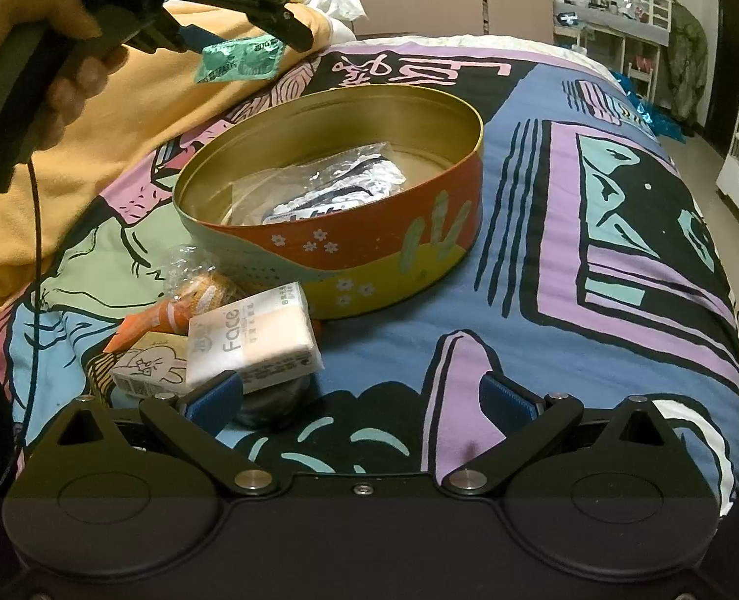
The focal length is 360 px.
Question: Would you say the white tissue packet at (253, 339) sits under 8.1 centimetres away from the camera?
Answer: no

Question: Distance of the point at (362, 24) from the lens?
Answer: 177.3 centimetres.

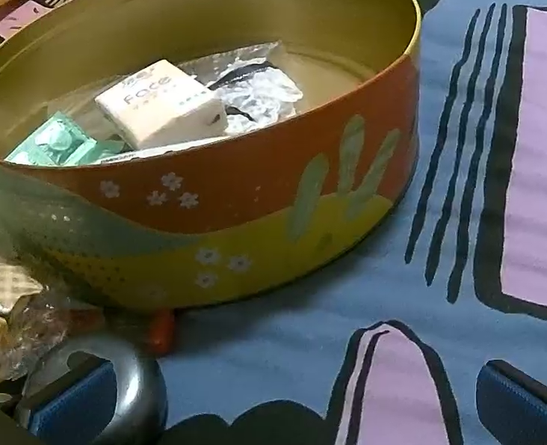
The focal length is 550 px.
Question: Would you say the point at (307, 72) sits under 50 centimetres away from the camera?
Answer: yes

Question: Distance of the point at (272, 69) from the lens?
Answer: 37.0 centimetres.

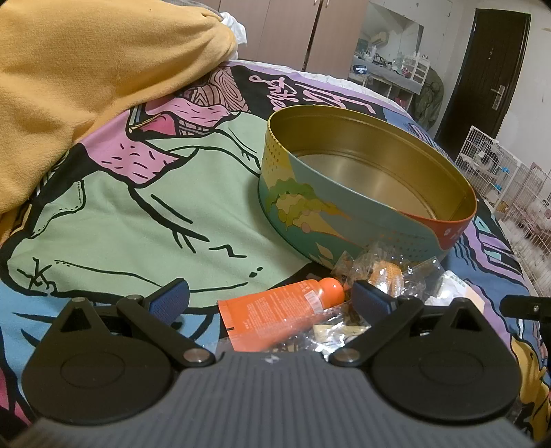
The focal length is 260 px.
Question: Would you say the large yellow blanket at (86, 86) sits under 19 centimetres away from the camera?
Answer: no

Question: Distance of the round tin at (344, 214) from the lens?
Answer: 19.5 centimetres.

